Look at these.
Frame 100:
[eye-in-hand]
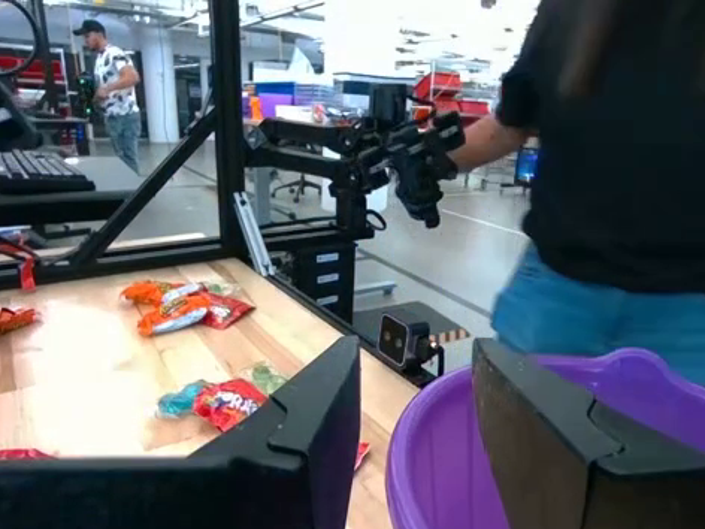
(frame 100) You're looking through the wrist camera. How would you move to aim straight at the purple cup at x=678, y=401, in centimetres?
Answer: Right: 12.3 centimeters / down: 6.9 centimeters
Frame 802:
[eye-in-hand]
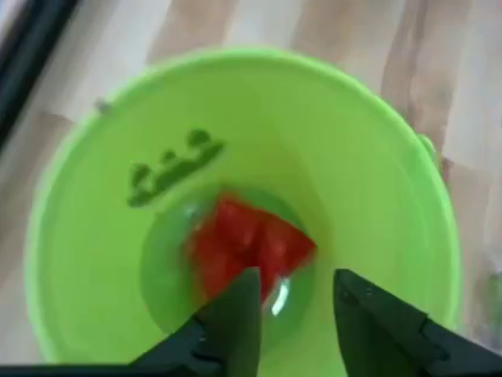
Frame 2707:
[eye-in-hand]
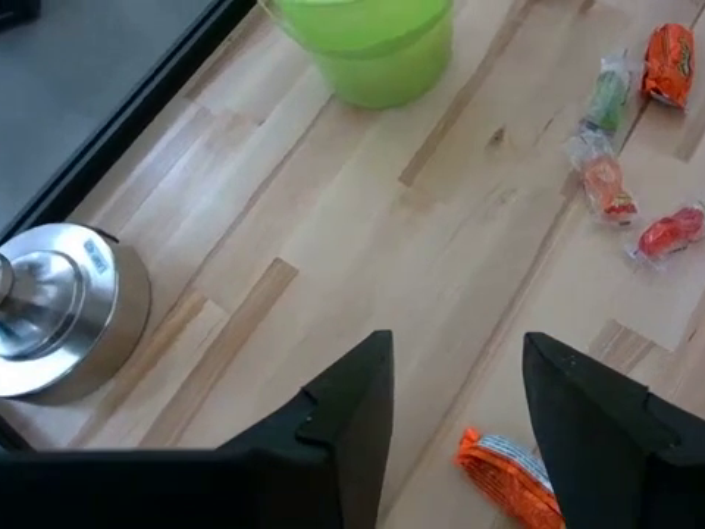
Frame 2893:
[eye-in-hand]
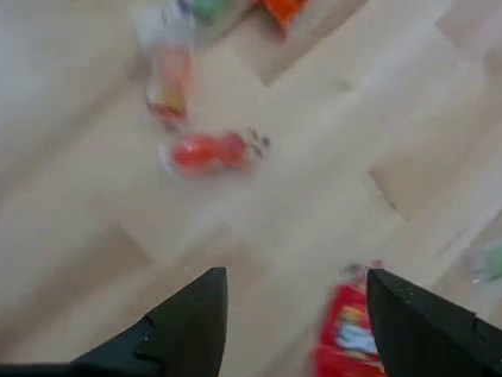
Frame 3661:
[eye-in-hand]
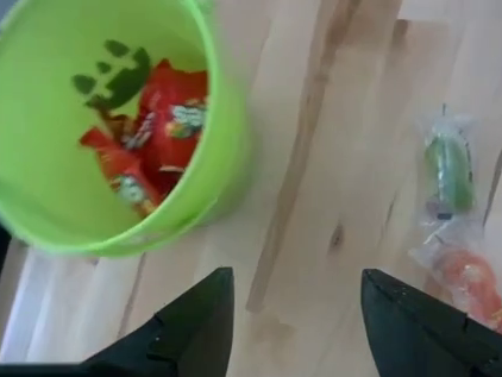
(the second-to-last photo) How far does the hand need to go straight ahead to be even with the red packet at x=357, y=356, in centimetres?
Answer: 9.8 centimeters
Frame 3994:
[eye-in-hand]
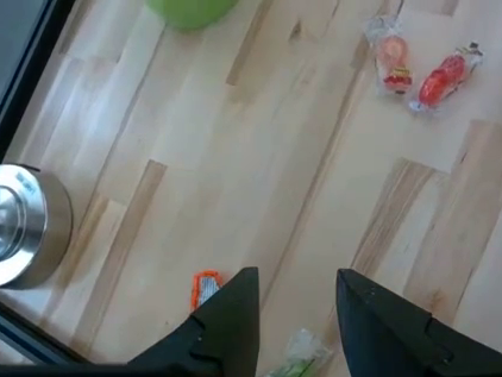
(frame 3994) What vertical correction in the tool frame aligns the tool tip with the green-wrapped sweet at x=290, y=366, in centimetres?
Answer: Down: 16.5 centimeters
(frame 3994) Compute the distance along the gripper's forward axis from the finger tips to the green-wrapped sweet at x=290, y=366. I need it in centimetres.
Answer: 15.5 centimeters
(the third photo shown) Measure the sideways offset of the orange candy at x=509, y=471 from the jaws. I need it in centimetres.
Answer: Right: 4.0 centimeters
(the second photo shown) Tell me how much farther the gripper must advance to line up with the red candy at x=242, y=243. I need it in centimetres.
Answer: 10.0 centimeters
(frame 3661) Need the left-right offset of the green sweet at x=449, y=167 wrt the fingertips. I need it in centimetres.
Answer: Right: 10.6 centimeters
